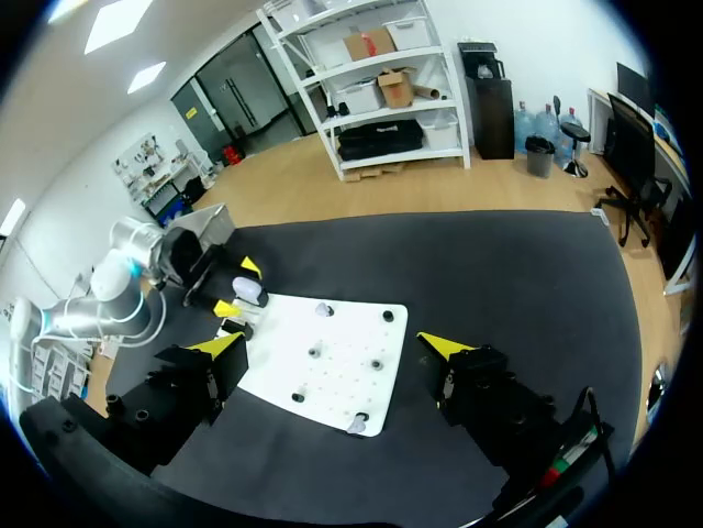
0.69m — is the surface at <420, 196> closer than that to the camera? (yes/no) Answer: no
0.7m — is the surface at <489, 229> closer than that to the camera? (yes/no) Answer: yes
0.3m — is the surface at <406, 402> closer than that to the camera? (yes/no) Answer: yes
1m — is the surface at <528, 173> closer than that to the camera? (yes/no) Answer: no
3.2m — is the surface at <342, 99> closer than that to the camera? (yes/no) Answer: yes
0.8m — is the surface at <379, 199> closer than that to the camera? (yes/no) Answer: no
